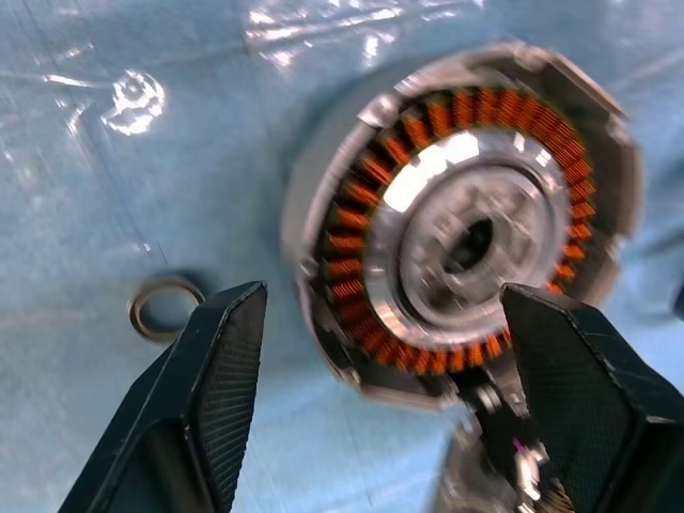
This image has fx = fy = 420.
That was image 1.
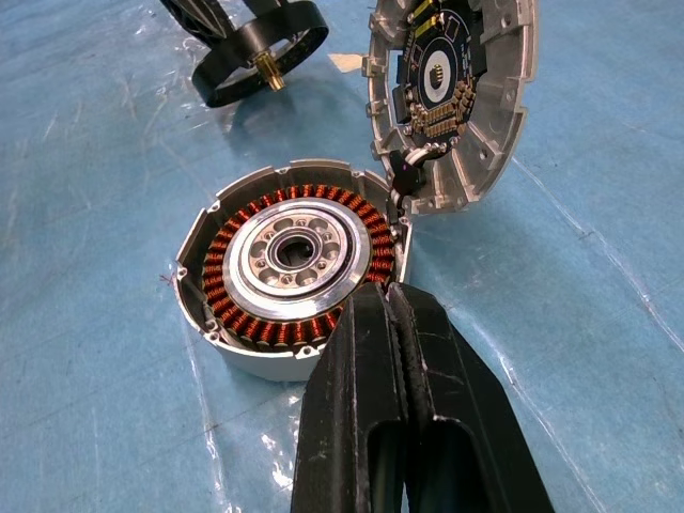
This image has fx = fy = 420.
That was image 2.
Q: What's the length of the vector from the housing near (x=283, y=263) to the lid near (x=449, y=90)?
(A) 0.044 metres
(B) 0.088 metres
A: B
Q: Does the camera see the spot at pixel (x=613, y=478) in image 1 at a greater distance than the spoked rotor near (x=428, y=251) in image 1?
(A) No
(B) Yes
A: A
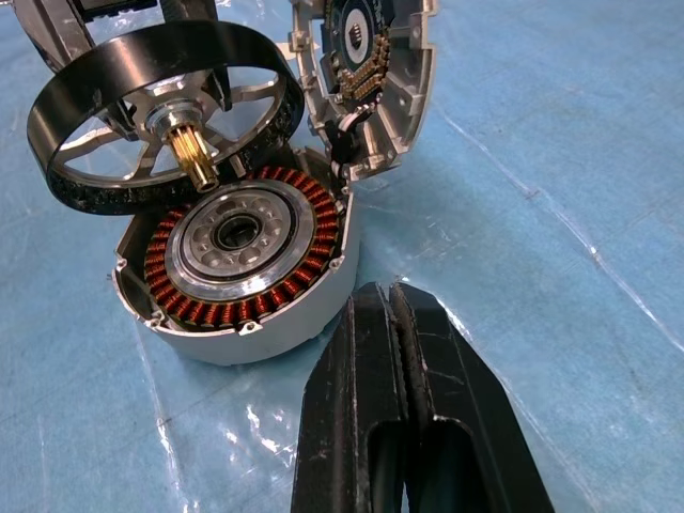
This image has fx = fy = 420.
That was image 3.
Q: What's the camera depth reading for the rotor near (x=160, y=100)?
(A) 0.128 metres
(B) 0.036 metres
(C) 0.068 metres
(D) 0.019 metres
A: A
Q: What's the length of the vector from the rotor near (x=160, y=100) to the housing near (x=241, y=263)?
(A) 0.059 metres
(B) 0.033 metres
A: A
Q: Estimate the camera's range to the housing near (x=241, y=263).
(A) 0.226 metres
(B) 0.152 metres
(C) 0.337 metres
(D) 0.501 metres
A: B
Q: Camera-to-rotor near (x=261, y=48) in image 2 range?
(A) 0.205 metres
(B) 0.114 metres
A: A
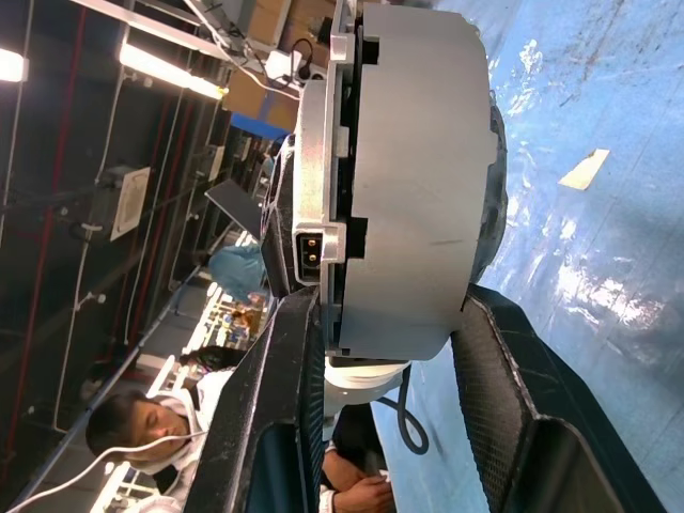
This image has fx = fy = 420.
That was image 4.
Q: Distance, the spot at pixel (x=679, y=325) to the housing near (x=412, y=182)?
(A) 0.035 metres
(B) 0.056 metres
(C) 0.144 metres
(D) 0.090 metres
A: C
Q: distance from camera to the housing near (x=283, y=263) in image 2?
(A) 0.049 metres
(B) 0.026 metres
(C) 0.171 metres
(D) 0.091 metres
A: C
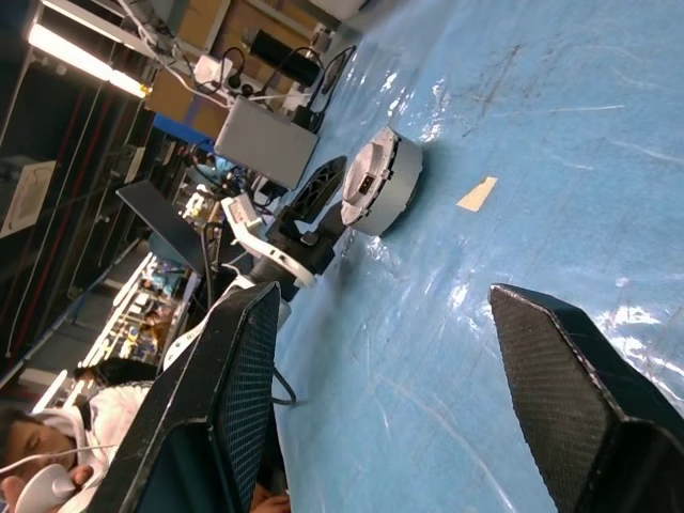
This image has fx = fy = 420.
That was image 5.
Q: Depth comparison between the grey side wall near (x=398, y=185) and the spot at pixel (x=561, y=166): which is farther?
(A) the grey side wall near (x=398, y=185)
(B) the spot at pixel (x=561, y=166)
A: A
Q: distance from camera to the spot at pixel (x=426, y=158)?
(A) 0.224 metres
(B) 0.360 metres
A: B
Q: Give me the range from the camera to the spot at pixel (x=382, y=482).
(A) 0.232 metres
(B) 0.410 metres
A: A
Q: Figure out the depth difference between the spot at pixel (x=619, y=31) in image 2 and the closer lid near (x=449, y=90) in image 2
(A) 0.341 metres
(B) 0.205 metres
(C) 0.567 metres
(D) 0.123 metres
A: D
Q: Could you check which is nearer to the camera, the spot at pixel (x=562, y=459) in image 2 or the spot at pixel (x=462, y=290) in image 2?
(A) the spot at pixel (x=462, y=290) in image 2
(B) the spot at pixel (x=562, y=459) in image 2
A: B
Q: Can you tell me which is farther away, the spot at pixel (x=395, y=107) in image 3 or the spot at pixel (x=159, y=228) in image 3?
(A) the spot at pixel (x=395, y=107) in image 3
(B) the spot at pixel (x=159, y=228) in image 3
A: B
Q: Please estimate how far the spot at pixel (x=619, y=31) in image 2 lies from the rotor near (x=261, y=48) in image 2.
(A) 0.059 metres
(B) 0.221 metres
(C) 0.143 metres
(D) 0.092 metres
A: B
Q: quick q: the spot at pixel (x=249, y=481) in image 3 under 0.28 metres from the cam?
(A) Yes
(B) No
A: A
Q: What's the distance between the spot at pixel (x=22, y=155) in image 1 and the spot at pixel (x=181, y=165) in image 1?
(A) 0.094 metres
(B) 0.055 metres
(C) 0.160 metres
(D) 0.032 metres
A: D
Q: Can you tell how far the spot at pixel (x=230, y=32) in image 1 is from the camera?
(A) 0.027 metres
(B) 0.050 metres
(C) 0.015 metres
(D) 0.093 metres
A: D
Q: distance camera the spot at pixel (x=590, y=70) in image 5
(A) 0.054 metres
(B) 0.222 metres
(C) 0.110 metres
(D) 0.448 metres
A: B
